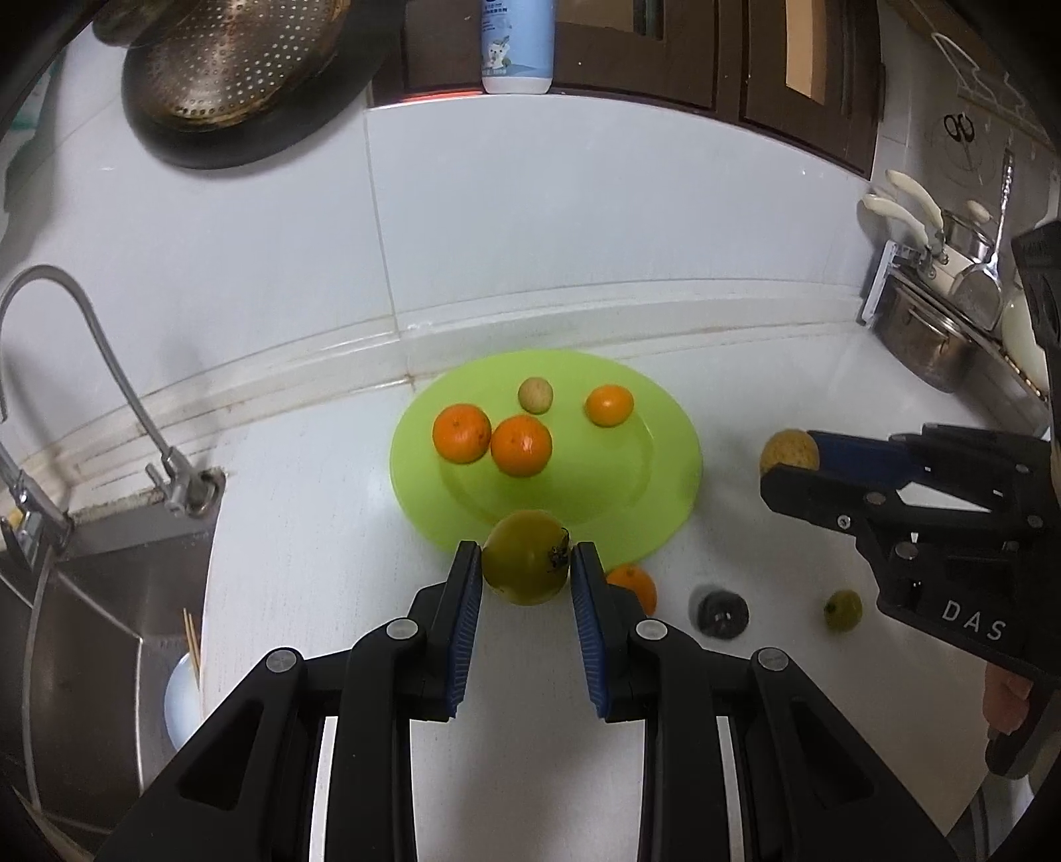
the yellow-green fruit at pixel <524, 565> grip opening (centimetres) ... 2.5
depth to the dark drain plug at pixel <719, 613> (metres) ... 0.182
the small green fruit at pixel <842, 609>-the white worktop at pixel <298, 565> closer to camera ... small green fruit
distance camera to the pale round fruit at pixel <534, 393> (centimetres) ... 30.4
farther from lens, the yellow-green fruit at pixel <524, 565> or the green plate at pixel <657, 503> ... green plate
